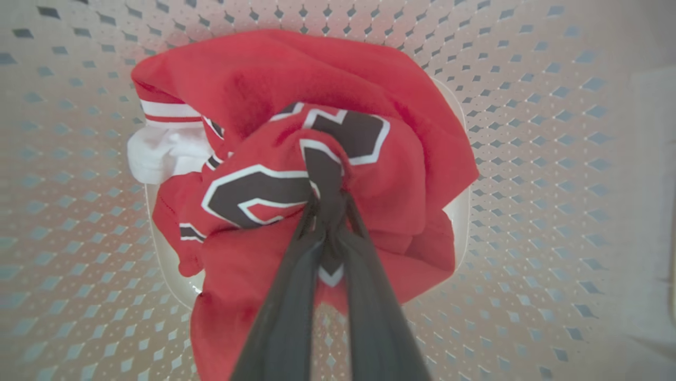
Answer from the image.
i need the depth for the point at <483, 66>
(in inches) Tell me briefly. 7 inches.
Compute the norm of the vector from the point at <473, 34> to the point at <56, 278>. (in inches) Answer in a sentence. The distance is about 10 inches.
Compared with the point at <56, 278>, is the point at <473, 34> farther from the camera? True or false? True
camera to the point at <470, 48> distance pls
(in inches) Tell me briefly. 6 inches.
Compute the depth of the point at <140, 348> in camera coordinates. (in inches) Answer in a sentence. The depth is 6 inches.
